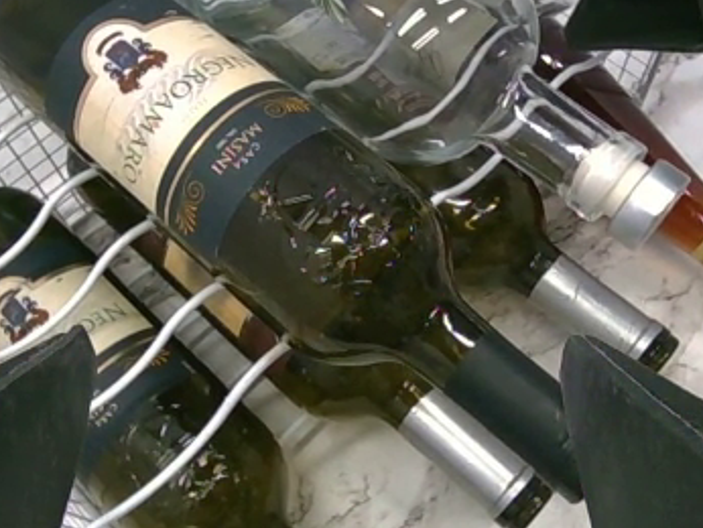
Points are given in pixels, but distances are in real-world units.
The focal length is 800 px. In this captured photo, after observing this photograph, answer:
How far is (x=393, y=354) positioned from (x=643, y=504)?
170mm

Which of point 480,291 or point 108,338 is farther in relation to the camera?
point 480,291

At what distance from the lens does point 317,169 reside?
27.3 centimetres

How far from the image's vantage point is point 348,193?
272 mm

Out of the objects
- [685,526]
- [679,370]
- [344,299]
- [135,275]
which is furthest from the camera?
[135,275]

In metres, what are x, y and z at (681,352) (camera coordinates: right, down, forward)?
(0.175, 0.047, 0.418)

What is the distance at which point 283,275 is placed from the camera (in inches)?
10.65

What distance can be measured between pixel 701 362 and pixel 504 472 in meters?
0.145

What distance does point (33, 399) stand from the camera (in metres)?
0.123

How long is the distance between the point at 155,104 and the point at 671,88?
0.346 meters

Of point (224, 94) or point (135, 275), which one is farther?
point (135, 275)

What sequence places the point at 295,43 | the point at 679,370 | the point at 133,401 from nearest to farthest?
the point at 295,43 < the point at 133,401 < the point at 679,370

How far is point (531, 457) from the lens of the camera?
25.8cm

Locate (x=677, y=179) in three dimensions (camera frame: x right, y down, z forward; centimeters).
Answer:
(11.4, -3.0, 27.6)

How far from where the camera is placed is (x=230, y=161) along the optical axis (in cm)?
27.3

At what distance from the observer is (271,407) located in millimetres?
413

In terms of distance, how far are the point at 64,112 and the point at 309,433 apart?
198 mm

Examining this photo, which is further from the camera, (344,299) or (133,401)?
(133,401)

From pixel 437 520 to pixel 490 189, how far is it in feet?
0.534

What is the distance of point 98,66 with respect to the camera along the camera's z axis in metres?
0.296

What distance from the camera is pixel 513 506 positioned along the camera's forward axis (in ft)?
1.094

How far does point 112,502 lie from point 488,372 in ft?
0.557

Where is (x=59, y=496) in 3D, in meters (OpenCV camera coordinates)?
(-0.049, 0.039, 0.134)
